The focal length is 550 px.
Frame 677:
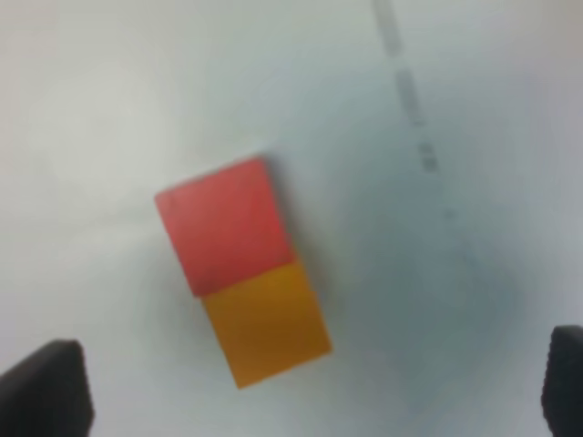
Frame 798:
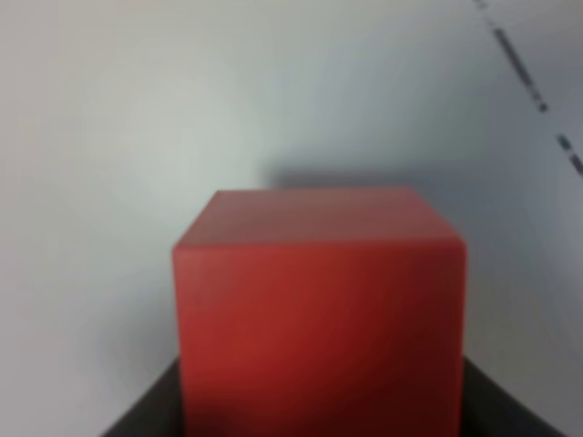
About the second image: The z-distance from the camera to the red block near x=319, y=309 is 3 inches.
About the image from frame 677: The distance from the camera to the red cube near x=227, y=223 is 8 inches.
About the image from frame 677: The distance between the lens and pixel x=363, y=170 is 9 inches.
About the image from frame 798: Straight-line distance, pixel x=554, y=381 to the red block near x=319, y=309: 2 inches.
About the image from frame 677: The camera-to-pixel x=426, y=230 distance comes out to 10 inches.
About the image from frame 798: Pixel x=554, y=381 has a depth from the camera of 4 inches.
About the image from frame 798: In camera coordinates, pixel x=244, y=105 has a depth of 5 inches.
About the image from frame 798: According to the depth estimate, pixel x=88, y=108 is 6 inches from the camera.
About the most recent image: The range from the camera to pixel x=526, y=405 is 4 inches.
